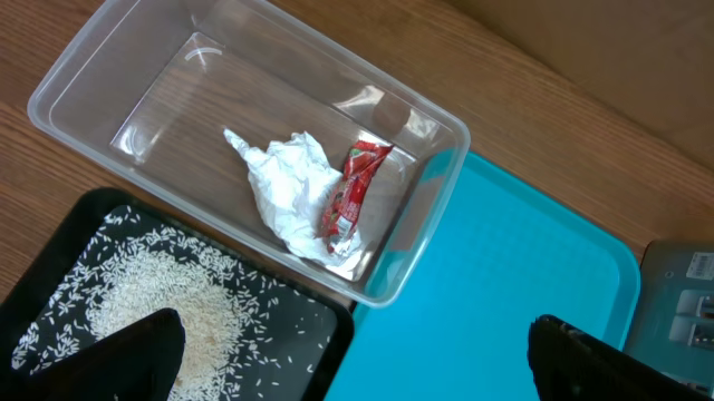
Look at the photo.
The gripper's remaining advance to be level with the white tissue near (293, 178) is 250mm.
To be in line with the white tissue near (293, 178), the fingertips should slide 62mm to the left.
The gap between the jaw tips and the red wrapper near (368, 154) is about 310mm.
To be in line with the black tray near (65, 250), the fingertips should slide 267mm to the left.
